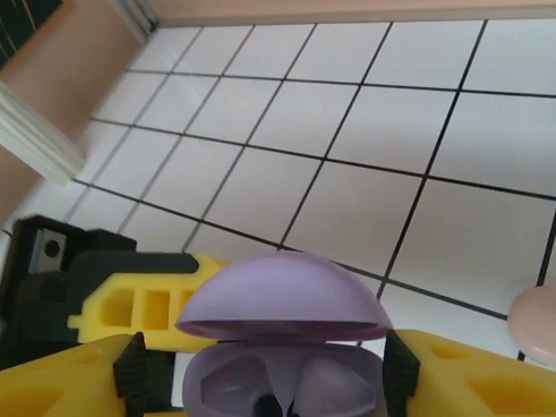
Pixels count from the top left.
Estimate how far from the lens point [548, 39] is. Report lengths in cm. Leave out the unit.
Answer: 41.8
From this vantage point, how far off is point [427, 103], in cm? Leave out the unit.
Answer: 43.3
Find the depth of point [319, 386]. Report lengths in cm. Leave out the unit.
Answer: 9.8
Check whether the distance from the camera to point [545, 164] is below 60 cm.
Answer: Yes
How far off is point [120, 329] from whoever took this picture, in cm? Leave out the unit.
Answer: 12.0
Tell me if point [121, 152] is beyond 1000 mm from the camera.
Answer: No
